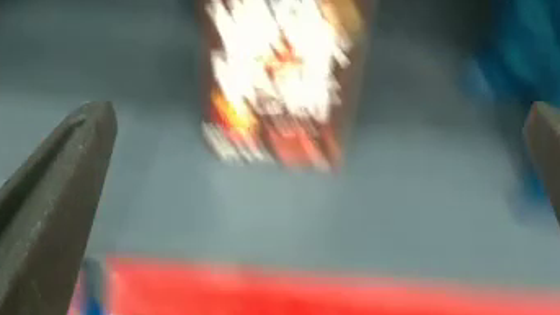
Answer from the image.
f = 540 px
From where the picture was taken, the point at <118, 82> is about 17.2 inches away.
From the point at <98, 17> to the point at <381, 291> it is 15.2 inches.
From the point at <309, 211> to the point at <353, 157> it is 2.6 inches.
The estimated depth of the point at <85, 67> from the camera is 17.7 inches.
